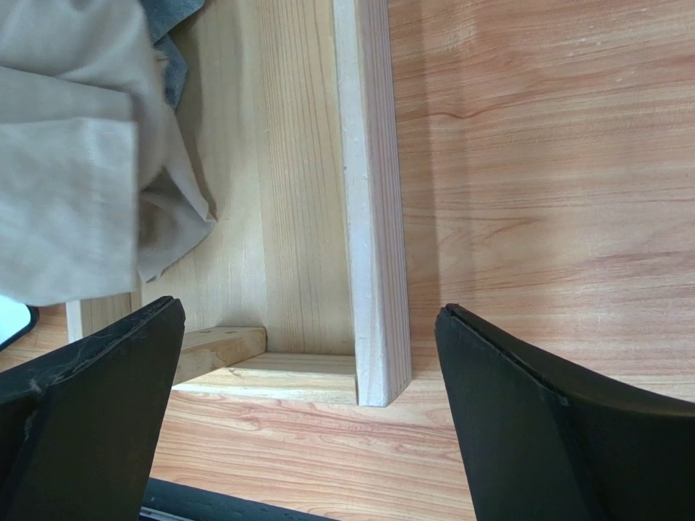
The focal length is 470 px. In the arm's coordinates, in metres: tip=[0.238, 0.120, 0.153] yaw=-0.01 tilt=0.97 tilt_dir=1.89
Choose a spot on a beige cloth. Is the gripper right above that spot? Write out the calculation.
Beige cloth: pixel (15, 136)
Going straight down, the gripper lands at: (395, 293)
Error right in the image ≈ -0.159 m
Error up in the image ≈ 0.079 m
Image right, in the arm's axes = (cos(yaw), sin(yaw)) = (cos(-0.01), sin(-0.01)) = (1.000, -0.010)
Image up, in the arm's axes = (-sin(yaw), cos(yaw)) = (0.010, 1.000)
Move = error right × image right + error up × image up = -0.159 × (1.000, -0.010) + 0.079 × (0.010, 1.000) = (-0.158, 0.081) m
Target = tip + move = (0.238, 0.120) + (-0.158, 0.081) = (0.080, 0.201) m
Length of the move = √((-0.158)² + 0.081²) = 0.178 m
Lined up (within 0.02 m)? 0.178 ≥ 0.02, so no
